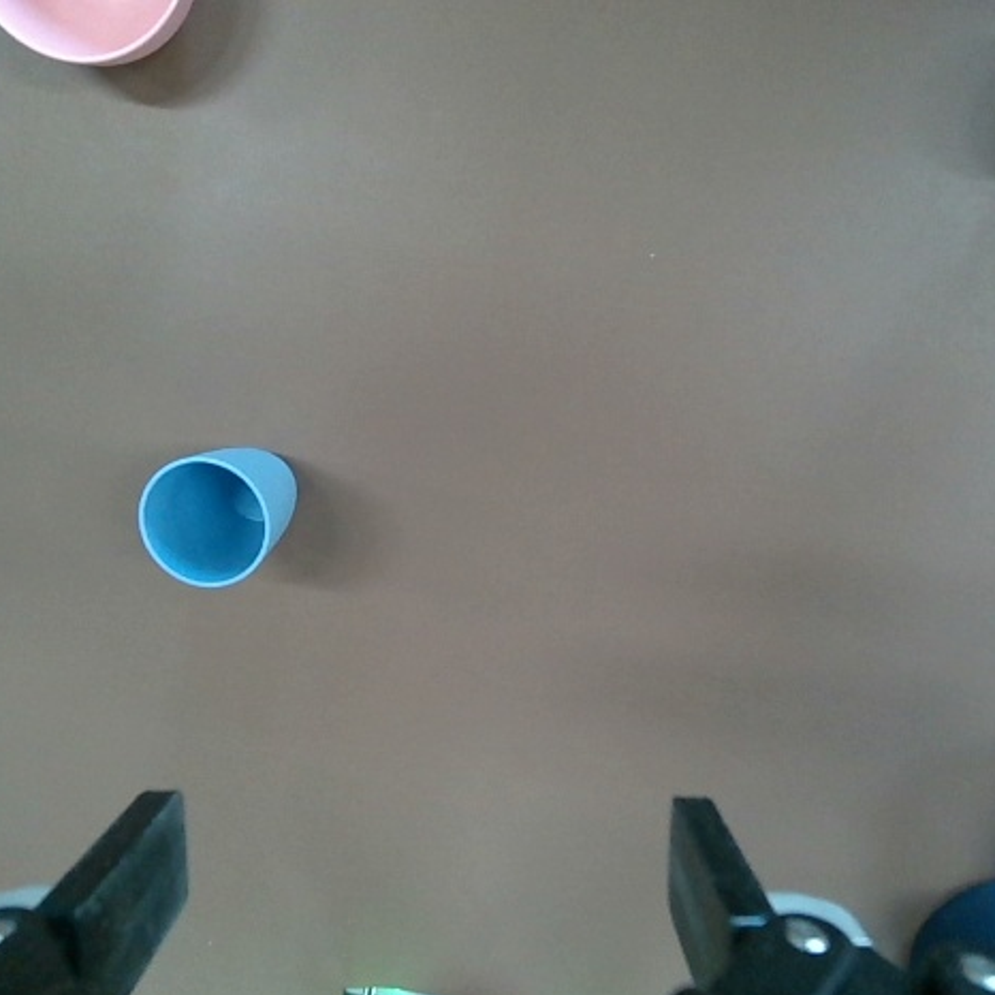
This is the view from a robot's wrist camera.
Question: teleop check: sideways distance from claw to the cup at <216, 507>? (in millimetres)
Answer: Left: 172 millimetres

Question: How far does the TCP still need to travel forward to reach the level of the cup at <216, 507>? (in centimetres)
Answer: 40.6 centimetres

